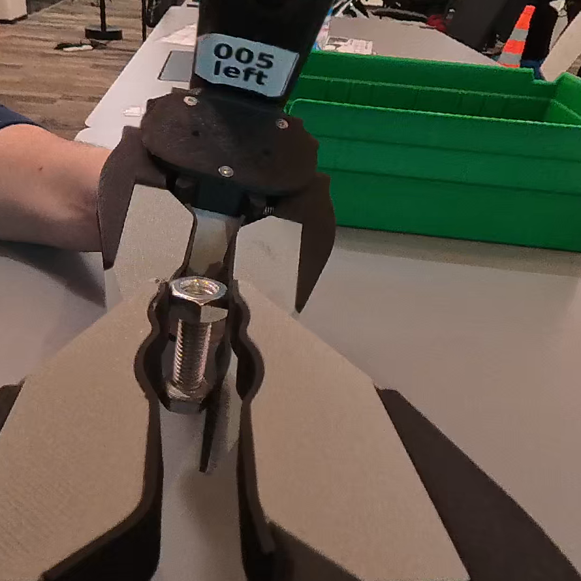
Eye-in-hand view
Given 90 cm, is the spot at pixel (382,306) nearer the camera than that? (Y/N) Y
